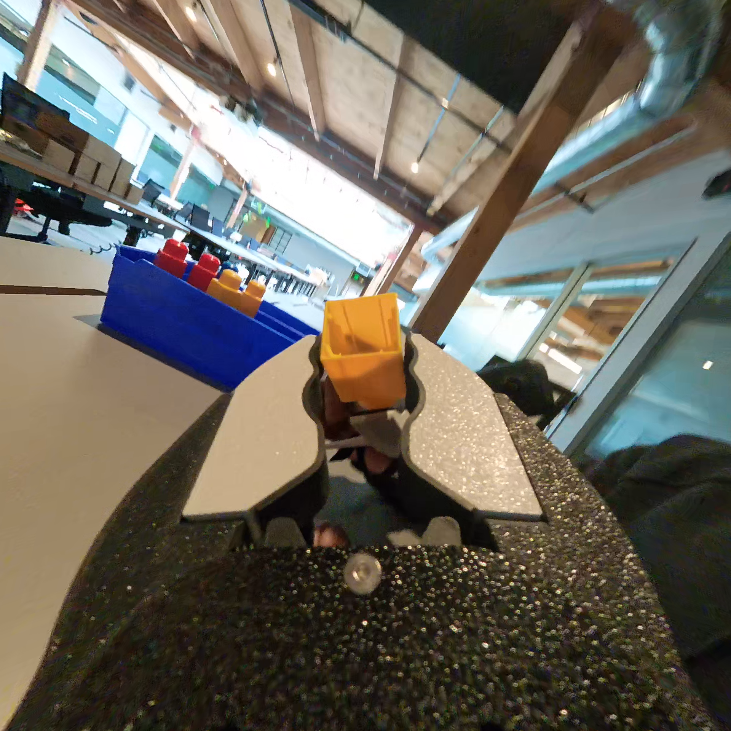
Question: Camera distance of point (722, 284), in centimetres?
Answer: 179.9 cm

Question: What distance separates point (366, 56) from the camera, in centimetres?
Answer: 343.4 cm

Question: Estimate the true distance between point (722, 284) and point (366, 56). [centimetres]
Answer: 398.7 cm

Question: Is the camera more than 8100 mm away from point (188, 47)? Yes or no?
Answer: no

